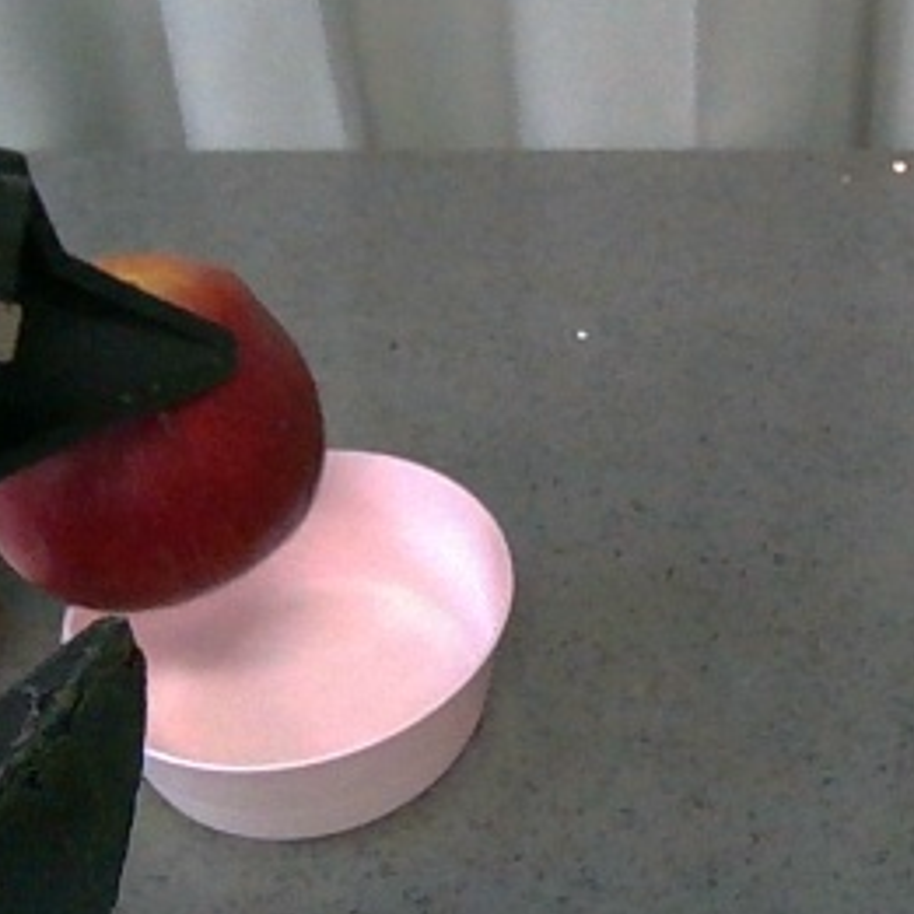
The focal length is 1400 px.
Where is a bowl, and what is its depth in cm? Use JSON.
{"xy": [320, 681], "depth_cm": 40.6}
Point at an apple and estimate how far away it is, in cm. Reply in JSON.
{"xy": [173, 502], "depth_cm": 32.4}
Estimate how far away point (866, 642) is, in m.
0.42
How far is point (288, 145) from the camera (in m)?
0.72
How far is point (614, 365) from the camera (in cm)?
54.9
